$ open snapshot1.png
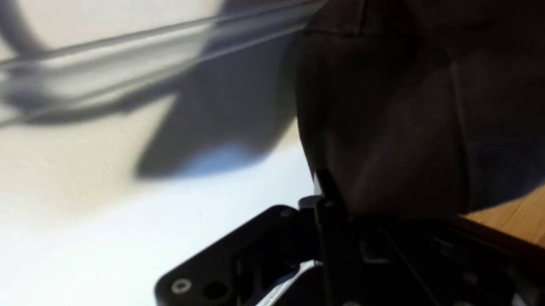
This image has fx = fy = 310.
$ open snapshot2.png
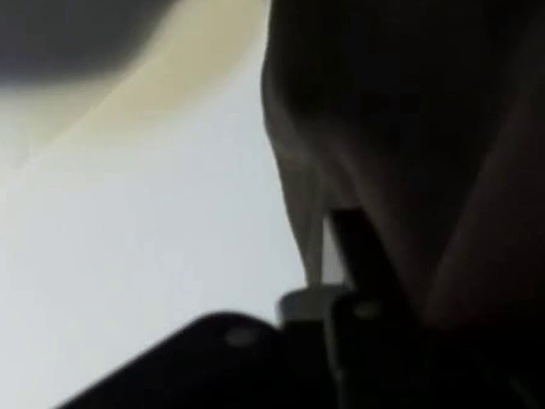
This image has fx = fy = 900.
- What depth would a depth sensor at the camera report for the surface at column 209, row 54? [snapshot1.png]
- Roughly 5.5 inches.
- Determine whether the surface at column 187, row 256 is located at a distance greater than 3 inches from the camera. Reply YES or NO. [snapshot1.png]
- YES
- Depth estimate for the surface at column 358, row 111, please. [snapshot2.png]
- It's about 6.2 inches away.
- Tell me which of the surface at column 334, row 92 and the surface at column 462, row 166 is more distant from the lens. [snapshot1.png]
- The surface at column 334, row 92 is the farther one.
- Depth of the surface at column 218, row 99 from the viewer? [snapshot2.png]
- It's 10.7 inches away.
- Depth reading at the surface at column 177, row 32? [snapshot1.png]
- The camera is 5.0 inches from the surface at column 177, row 32.
